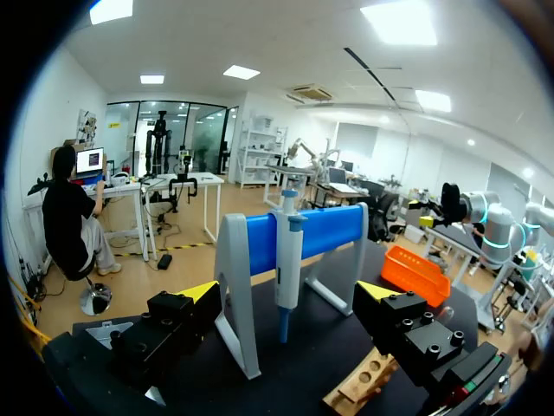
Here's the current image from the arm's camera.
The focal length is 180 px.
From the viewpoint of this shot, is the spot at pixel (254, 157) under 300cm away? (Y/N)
N

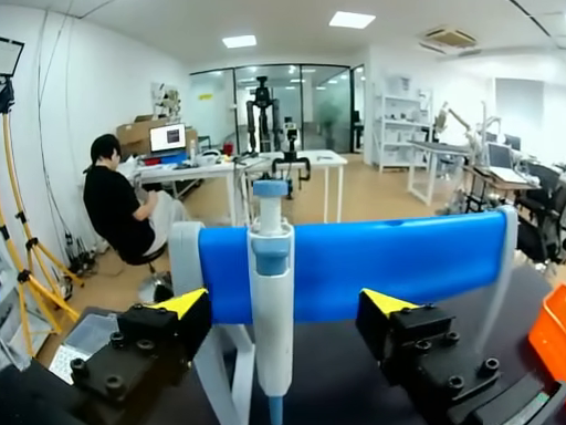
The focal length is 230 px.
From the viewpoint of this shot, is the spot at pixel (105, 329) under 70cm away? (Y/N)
Y

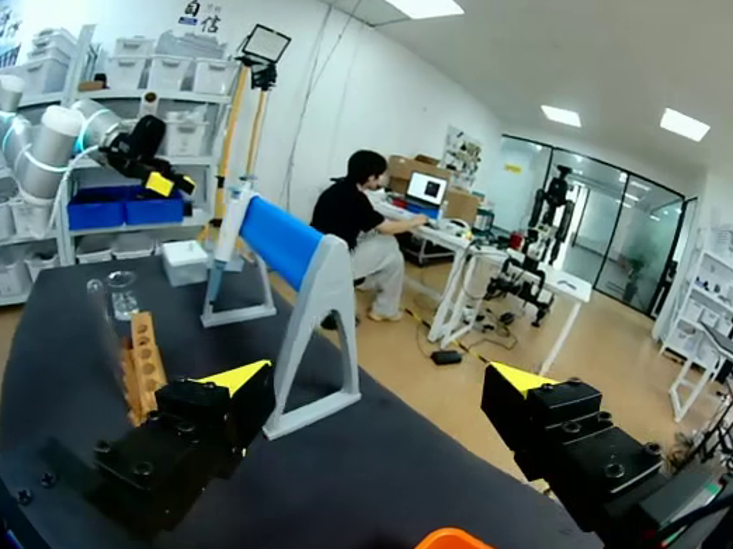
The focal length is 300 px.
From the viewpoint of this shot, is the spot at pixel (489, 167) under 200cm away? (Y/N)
N

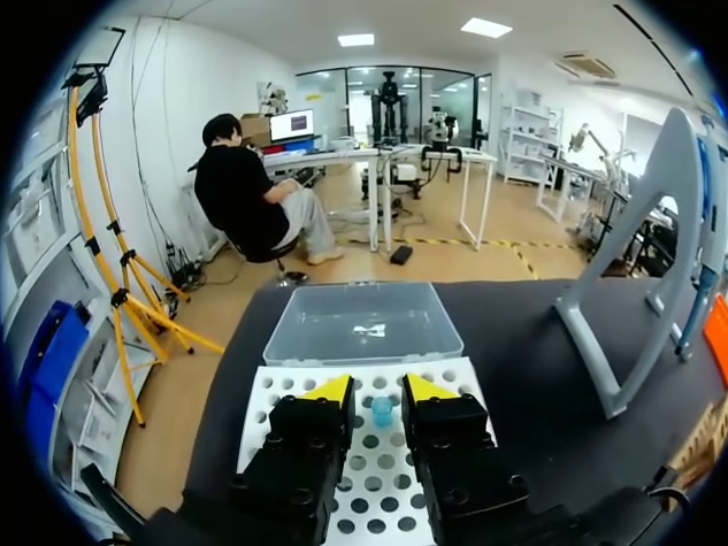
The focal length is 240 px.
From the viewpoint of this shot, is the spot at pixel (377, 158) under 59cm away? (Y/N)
N

